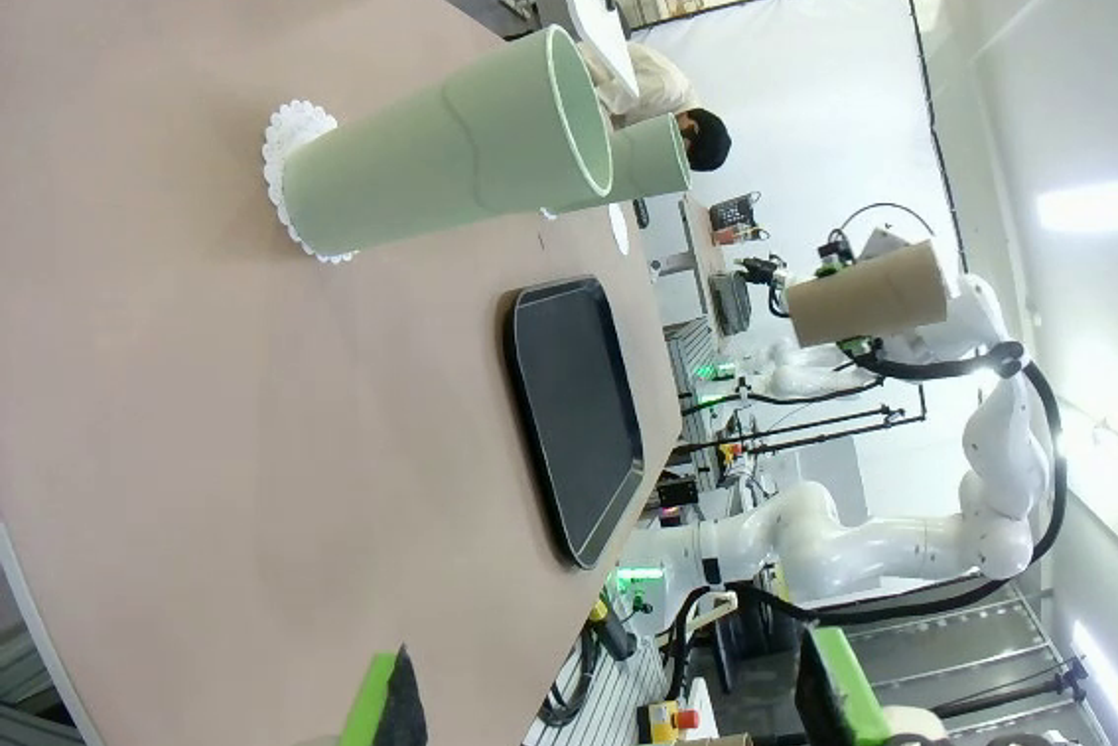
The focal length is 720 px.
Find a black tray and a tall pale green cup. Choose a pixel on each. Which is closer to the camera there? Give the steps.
Black tray: pixel (562, 352), depth ≈ 75.2 cm
Tall pale green cup: pixel (509, 139), depth ≈ 28.7 cm
Depths: 28.7 < 75.2
Closer to the camera: tall pale green cup
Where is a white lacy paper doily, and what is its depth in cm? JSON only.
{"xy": [300, 121], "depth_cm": 35.4}
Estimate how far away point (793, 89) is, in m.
3.262
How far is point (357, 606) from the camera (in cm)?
33.5
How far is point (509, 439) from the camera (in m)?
0.580
